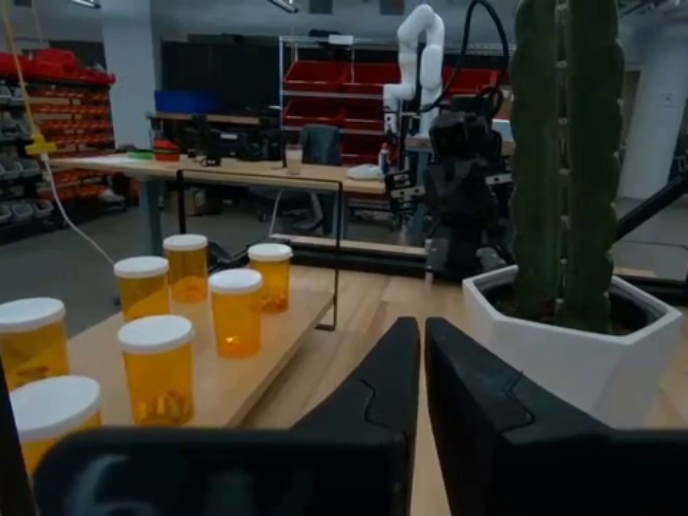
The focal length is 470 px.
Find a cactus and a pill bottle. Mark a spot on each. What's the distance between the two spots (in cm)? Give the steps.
Cactus: at (569, 59), depth ≈ 26.7 cm
Pill bottle: at (155, 337), depth ≈ 29.2 cm
Gap in the image plane ≈ 30.1 cm
Depth gap = 29.2 − 26.7 = 2.5 cm
Straight-line distance = √(gap in the image plane² + depth gap²) = √(30.1² + 2.5²) = 30.2 cm
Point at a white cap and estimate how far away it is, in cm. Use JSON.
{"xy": [17, 316], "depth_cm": 31.1}
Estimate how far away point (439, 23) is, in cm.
226.8
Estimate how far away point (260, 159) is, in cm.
282.7
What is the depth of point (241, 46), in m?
4.655
